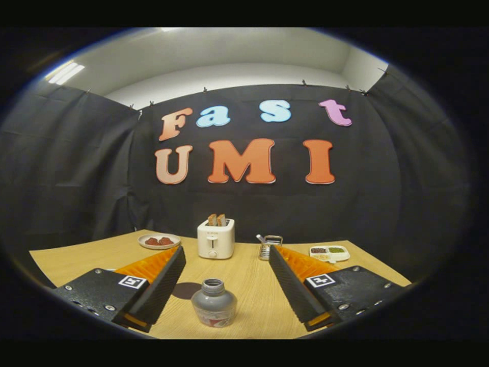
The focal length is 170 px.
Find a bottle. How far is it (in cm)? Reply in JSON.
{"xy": [212, 299], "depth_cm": 20.2}
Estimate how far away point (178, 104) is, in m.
1.064
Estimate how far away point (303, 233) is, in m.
0.825
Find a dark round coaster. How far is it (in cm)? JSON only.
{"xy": [185, 289], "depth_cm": 38.6}
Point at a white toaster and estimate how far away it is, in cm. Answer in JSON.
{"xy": [216, 237], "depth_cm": 60.8}
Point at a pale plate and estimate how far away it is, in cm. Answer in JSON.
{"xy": [158, 236], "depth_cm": 89.3}
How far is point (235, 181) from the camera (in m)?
0.946
